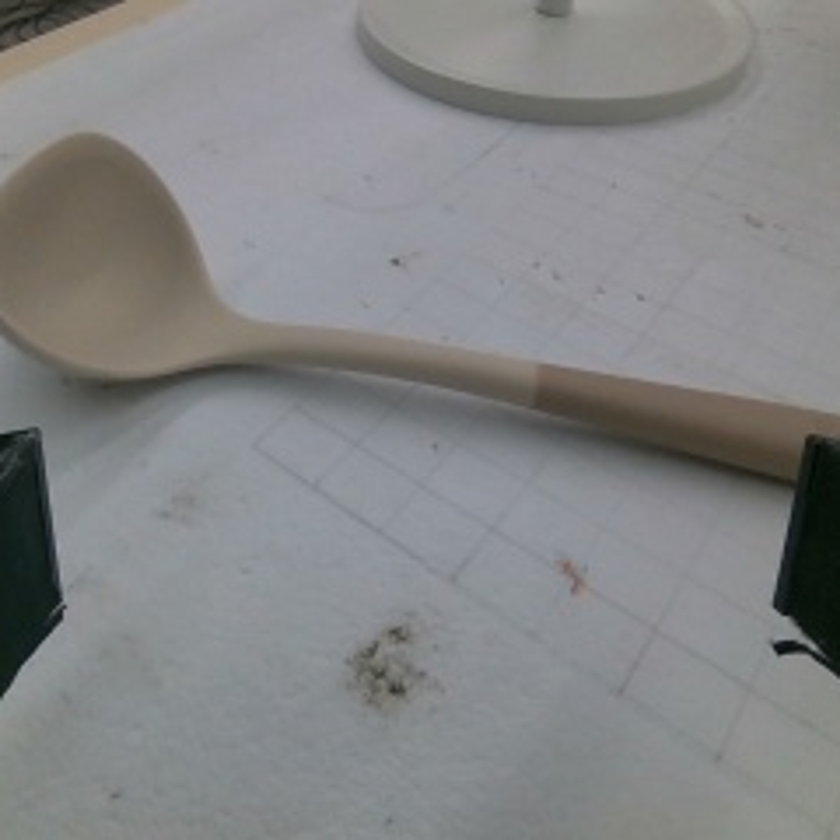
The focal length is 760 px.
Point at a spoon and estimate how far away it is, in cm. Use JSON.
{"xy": [96, 288], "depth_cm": 24.9}
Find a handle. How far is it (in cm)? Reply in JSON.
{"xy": [743, 432], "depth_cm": 21.4}
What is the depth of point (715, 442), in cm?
21.6
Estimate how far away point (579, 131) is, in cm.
34.9
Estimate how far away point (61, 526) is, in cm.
21.0
